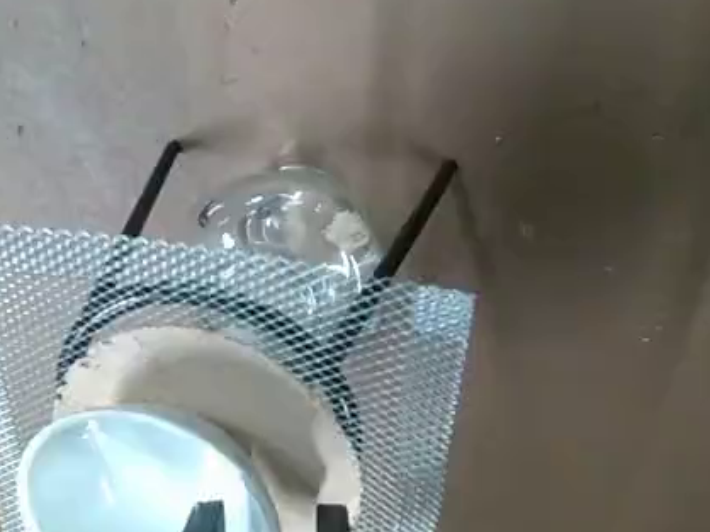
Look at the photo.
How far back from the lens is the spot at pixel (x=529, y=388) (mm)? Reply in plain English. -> Measured from the camera, the spot at pixel (x=529, y=388) is 296 mm away.
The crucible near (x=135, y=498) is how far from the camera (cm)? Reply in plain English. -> Looking through the camera, the crucible near (x=135, y=498) is about 15.7 cm away.
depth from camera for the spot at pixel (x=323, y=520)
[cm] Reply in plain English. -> Along the camera's viewing axis, the spot at pixel (x=323, y=520) is 13.3 cm out.
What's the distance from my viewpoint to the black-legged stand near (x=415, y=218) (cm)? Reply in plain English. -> The z-distance from the camera to the black-legged stand near (x=415, y=218) is 21.5 cm.
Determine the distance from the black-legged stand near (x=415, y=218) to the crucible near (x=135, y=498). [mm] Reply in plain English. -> The vector from the black-legged stand near (x=415, y=218) to the crucible near (x=135, y=498) has a length of 119 mm.
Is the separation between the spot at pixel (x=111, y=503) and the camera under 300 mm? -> Yes
